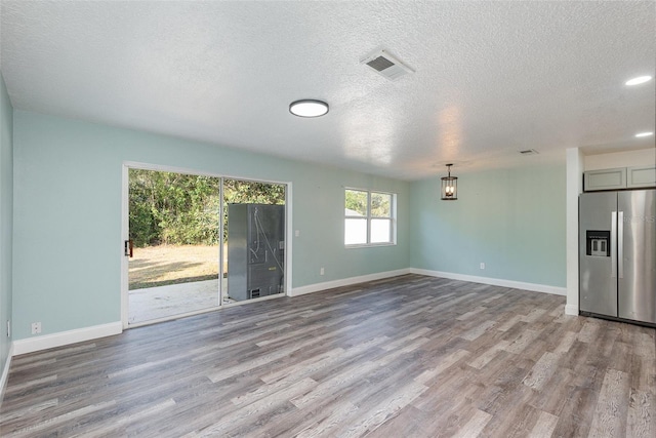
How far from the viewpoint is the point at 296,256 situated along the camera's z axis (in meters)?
5.42

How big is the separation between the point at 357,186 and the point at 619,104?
4.35 meters

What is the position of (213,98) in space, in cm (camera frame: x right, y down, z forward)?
(-105, -110, 273)

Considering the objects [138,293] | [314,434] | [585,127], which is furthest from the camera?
[138,293]

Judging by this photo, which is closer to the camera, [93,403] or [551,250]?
[93,403]

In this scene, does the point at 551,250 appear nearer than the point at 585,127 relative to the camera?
No

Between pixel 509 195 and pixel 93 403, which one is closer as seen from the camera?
pixel 93 403

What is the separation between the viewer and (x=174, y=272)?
6.05 m

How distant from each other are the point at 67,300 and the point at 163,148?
203cm

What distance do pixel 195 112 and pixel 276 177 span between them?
7.14 ft

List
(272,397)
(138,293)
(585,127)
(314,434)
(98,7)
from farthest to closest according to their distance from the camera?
(138,293)
(585,127)
(272,397)
(314,434)
(98,7)

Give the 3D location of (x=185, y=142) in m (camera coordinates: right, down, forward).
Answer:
(-1.96, -1.05, 4.05)

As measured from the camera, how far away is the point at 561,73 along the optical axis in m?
2.21

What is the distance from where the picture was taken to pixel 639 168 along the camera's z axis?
13.7 feet

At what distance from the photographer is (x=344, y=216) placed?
249 inches

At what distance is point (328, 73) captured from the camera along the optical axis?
7.34ft

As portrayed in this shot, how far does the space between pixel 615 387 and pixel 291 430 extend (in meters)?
2.60

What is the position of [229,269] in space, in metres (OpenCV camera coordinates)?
(-1.77, 0.90, 5.31)

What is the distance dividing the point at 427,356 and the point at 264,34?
3.05m

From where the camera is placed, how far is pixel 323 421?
1.97 meters

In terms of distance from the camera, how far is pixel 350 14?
1.60 meters

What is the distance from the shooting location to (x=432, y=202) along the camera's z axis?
24.3 feet

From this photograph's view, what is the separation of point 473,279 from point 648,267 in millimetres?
3053
